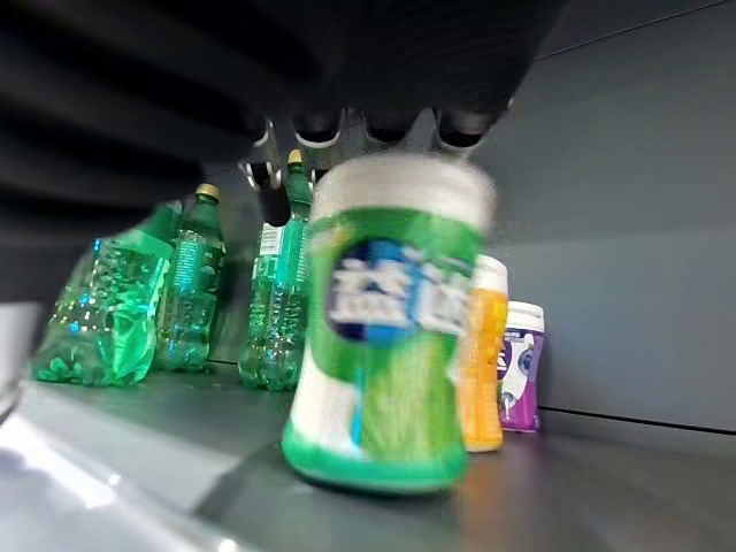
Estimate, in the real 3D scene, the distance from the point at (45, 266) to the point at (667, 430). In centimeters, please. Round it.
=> 37 cm
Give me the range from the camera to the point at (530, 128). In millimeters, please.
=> 381 mm
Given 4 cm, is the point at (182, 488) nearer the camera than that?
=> no
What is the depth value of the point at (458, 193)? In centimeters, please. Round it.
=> 11 cm
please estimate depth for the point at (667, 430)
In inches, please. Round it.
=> 10 in
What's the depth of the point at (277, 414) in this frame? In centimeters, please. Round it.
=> 21 cm
